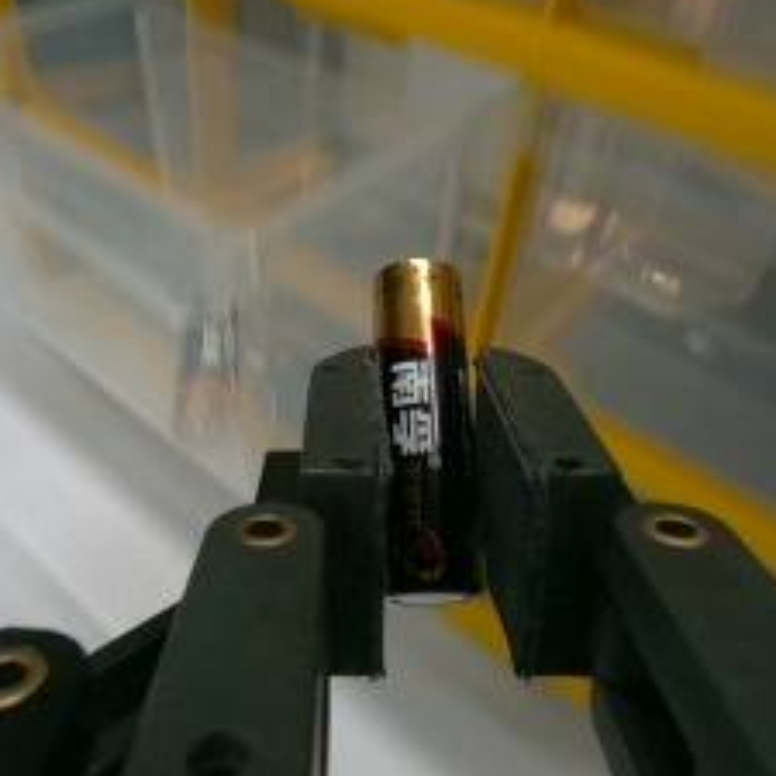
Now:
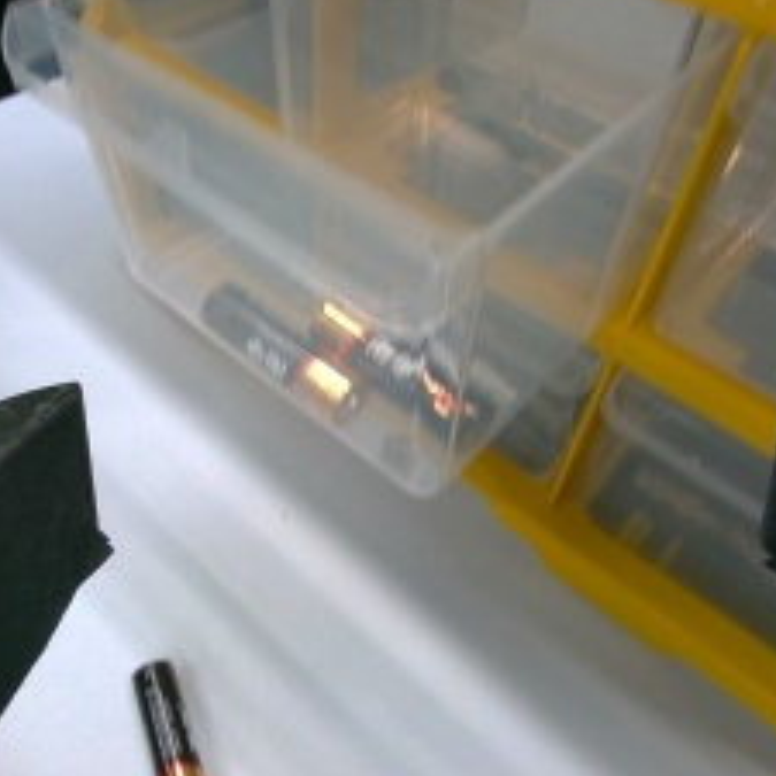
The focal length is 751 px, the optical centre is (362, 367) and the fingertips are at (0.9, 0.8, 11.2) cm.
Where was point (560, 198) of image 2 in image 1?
[355, 209]
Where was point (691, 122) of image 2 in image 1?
[486, 158]
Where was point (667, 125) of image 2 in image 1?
[462, 158]
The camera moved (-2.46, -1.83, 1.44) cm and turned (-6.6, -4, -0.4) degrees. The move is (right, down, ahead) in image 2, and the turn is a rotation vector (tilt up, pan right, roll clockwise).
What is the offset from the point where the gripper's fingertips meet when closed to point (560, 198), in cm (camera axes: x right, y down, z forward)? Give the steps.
In image 1: (355, 209)
Lens distortion: small
Corrected for the turn = (355, 209) rotated by (6.6, 4, 0.4) degrees = (410, 116)
Parallax in x = 410 - 560 = -150 px
Pixels from centre = 410 - 362 = 48 px
Depth = (focal length * move right - pixels from centre * move ahead) / parallax = (751 * (-2.46) - 48 * 1.44) / (-150) = (-1847.46 - 69.12) / (-150) = -1916.58 / (-150) = 12.8 cm
Right of the camera = (x - centre x) * depth / focal length = (560 - 362) * 12.8 / 751 = 3.4 cm
Down from the camera = (y - centre y) * depth / focal length = (198 - 367) * 12.8 / 751 = -2.9 cm
From the fingertips = (right, down, depth) - fingertips = (3.4, -2.9, 12.8) - (0.9, 0.8, 11.2) = (2.5, -3.7, 1.6) cm
If I closed now, would that point be between the fingertips? no
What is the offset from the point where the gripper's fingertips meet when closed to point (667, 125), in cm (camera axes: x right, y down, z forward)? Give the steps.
In image 1: (462, 158)
Lens distortion: small
Corrected for the turn = (462, 158) rotated by (6.6, 4, 0.4) degrees = (523, 59)
Parallax in x = 523 - 667 = -144 px
Pixels from centre = 523 - 362 = 161 px
Depth = (focal length * move right - pixels from centre * move ahead) / parallax = (751 * (-2.46) - 161 * 1.44) / (-144) = (-1847.46 - 231.84) / (-144) = -2079.3 / (-144) = 14.4 cm
Right of the camera = (x - centre x) * depth / focal length = (667 - 362) * 14.4 / 751 = 5.8 cm
Down from the camera = (y - centre y) * depth / focal length = (125 - 367) * 14.4 / 751 = -4.6 cm
From the fingertips = (right, down, depth) - fingertips = (5.8, -4.6, 14.4) - (0.9, 0.8, 11.2) = (4.9, -5.4, 3.2) cm
If I closed now, would that point be between the fingertips? no
